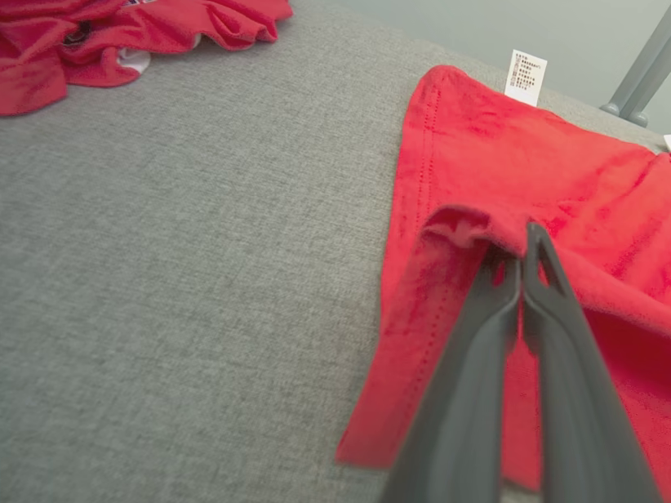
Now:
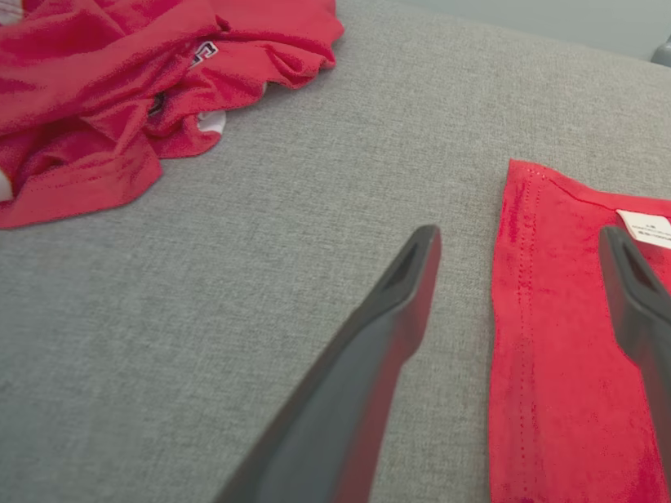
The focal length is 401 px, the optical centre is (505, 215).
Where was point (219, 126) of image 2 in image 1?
[141, 66]
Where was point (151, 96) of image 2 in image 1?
[74, 21]
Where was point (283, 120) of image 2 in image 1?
[209, 74]
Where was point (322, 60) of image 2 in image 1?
[262, 29]
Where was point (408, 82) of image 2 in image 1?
[346, 68]
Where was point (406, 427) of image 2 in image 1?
[268, 364]
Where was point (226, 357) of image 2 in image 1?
[82, 269]
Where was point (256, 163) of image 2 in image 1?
[169, 104]
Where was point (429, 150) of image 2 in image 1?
[354, 124]
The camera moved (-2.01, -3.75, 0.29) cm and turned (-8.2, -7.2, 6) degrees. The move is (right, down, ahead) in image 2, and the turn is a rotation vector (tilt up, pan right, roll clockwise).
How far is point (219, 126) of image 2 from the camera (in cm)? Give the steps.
Same point in image 1: (141, 66)
Lens distortion: too large to triangulate
Estimated depth ~ 18.9 cm
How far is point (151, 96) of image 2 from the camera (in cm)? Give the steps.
Same point in image 1: (74, 21)
Lens distortion: too large to triangulate
Estimated depth ~ 16.9 cm
